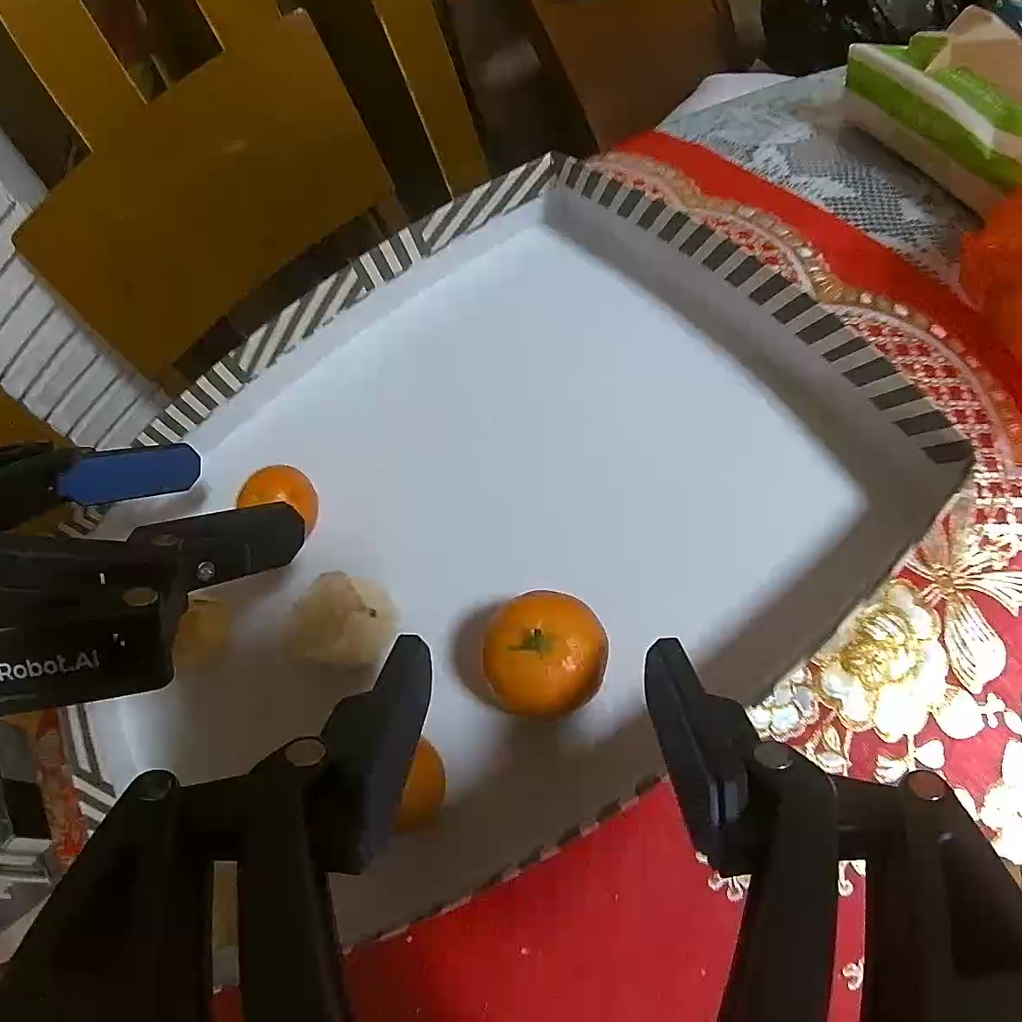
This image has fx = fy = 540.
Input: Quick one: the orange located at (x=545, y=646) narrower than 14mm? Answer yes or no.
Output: No
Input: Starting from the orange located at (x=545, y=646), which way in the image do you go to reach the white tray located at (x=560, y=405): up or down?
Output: Up
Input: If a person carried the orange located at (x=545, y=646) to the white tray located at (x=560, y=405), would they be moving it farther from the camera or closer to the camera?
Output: Farther
